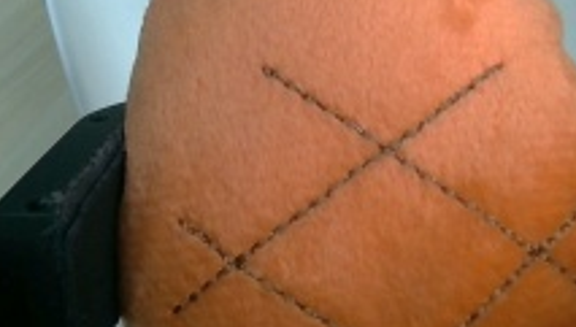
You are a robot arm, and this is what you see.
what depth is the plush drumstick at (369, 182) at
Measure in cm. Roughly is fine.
7cm
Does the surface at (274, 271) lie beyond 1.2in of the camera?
yes
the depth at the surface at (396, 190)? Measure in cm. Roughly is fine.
7cm
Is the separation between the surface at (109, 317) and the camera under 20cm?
yes
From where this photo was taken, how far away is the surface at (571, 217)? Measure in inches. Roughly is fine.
3in
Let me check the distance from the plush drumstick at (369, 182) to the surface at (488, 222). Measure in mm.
15mm
